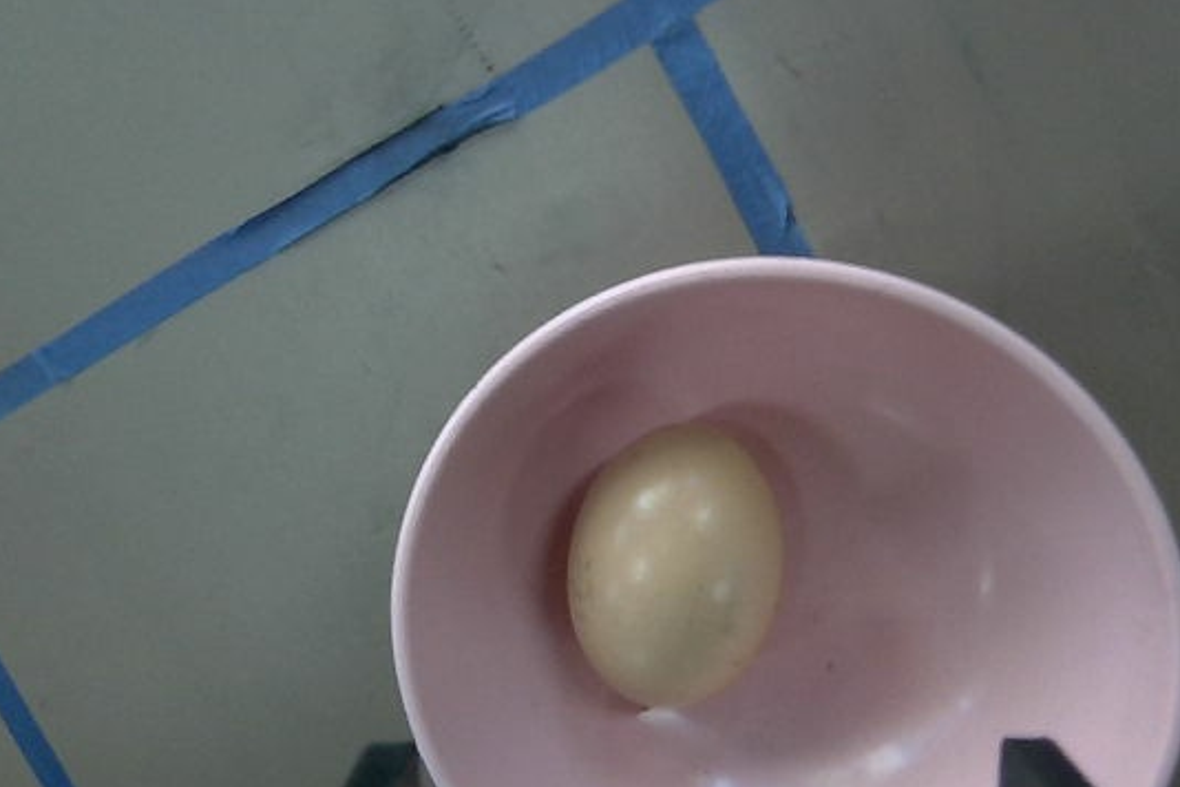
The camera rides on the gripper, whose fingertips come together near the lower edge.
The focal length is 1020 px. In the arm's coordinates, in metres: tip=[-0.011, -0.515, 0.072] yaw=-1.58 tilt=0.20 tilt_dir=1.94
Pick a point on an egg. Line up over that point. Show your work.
Egg: pixel (675, 544)
Going straight down, the gripper lands at: (725, 668)
Error right in the image ≈ -0.010 m
Error up in the image ≈ 0.024 m
Image right, in the arm's axes = (cos(yaw), sin(yaw)) = (cos(-1.58), sin(-1.58)) = (-0.009, -1.000)
Image up, in the arm's axes = (-sin(yaw), cos(yaw)) = (1.000, -0.009)
Move = error right * image right + error up * image up = -0.010 * (-0.009, -1.000) + 0.024 * (1.000, -0.009) = (0.024, 0.010) m
Goal = tip + move = (-0.011, -0.515) + (0.024, 0.010) = (0.013, -0.505) m
Length of the move = sqrt(0.024^2 + 0.010^2) = 0.026 m
Lined up to begin with (within 0.02 m)? 0.026 >= 0.02, so no
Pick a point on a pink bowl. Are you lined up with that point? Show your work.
Pink bowl: pixel (984, 573)
Going straight down, the gripper lands at: (725, 668)
Error right in the image ≈ 0.050 m
Error up in the image ≈ 0.015 m
Image right, in the arm's axes = (cos(yaw), sin(yaw)) = (cos(-1.58), sin(-1.58)) = (-0.009, -1.000)
Image up, in the arm's axes = (-sin(yaw), cos(yaw)) = (1.000, -0.009)
Move = error right * image right + error up * image up = 0.050 * (-0.009, -1.000) + 0.015 * (1.000, -0.009) = (0.015, -0.050) m
Goal = tip + move = (-0.011, -0.515) + (0.015, -0.050) = (0.004, -0.565) m
Length of the move = sqrt(0.015^2 + (-0.050)^2) = 0.052 m
Lined up (within 0.02 m)? 0.052 >= 0.02, so no
